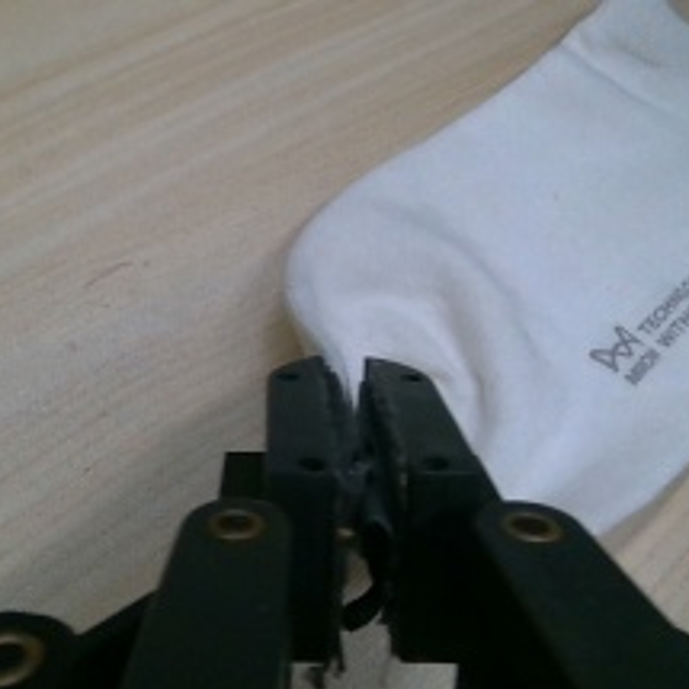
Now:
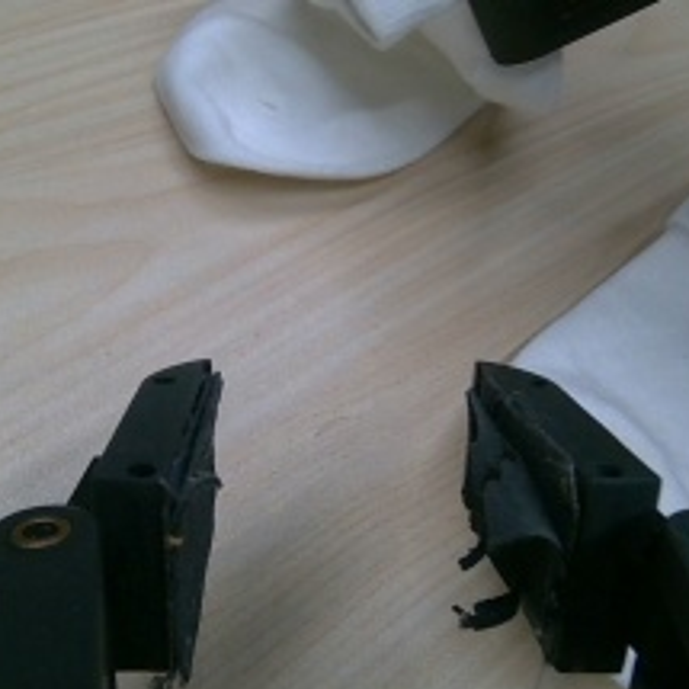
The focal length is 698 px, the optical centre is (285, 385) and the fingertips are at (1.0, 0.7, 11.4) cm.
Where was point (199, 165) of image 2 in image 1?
out of view
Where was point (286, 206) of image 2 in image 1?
[83, 28]
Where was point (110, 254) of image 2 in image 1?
out of view
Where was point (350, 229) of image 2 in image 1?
[161, 52]
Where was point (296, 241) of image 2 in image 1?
[90, 66]
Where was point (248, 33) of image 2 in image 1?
out of view
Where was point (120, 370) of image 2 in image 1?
out of view
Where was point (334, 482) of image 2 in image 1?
[103, 337]
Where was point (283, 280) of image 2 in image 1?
[68, 109]
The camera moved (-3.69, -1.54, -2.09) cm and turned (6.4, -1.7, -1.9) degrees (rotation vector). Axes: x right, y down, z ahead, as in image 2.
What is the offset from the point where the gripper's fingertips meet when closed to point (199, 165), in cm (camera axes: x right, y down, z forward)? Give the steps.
Same point in image 1: out of view, so can't triangulate
Depth by eye ≈ 17.9 cm
Right of the camera = (x - centre x) × depth / focal length = (199 - 285) × 17.9 / 698 = -2.2 cm
Down from the camera = (y - centre y) × depth / focal length = (165 - 385) × 17.9 / 698 = -5.6 cm
Offset = (right, down, depth) - fingertips = (-2.2, -5.6, 17.9) - (1.0, 0.7, 11.4) = (-3.2, -6.3, 6.5) cm
If I closed now, would that point be between the fingertips? no
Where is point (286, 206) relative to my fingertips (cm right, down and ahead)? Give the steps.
Same point in image 1: (83, 28)
Lens distortion: small
Without the rotation = (83, 28) rotated by (-6.4, 1.7, 1.9) degrees = (124, 118)
Shift in x = 124 - 286 = -162 px
Pixels from centre = 124 - 285 = -161 px
Depth = (focal length × move right - pixels from centre × move ahead) / shift = (698 × (-3.69) - (-161) × (-2.09)) / (-162) = (-2575.62 - 336.49) / (-162) = -2912.11 / (-162) = 18.0 cm
Right of the camera = (x - centre x) × depth / focal length = (286 - 285) × 18.0 / 698 = 0.0 cm
Down from the camera = (y - centre y) × depth / focal length = (206 - 385) × 18.0 / 698 = -4.6 cm
Offset = (right, down, depth) - fingertips = (0.0, -4.6, 18.0) - (1.0, 0.7, 11.4) = (-1.0, -5.3, 6.6) cm
If I closed now, would that point be between the fingertips? no
